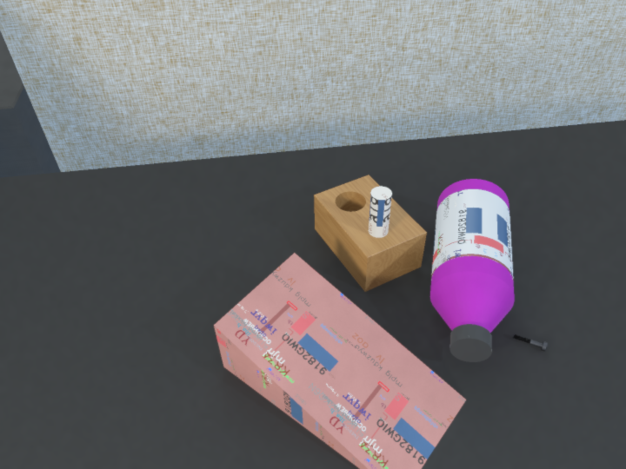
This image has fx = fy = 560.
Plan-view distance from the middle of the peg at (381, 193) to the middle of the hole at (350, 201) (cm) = 4.6
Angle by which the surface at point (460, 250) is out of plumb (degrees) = 64
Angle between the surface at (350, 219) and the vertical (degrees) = 90
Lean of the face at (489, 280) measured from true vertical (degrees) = 56
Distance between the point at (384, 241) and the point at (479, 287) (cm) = 9.3
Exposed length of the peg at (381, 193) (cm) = 4.3
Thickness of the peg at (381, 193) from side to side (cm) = 1.7
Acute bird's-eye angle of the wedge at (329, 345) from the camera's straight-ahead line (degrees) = 50
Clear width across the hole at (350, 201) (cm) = 2.9
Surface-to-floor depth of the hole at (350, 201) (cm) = 2.3
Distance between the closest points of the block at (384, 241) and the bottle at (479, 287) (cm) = 0.8
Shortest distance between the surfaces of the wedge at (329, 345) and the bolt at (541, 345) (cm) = 7.1
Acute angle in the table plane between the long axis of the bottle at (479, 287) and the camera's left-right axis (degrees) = 78
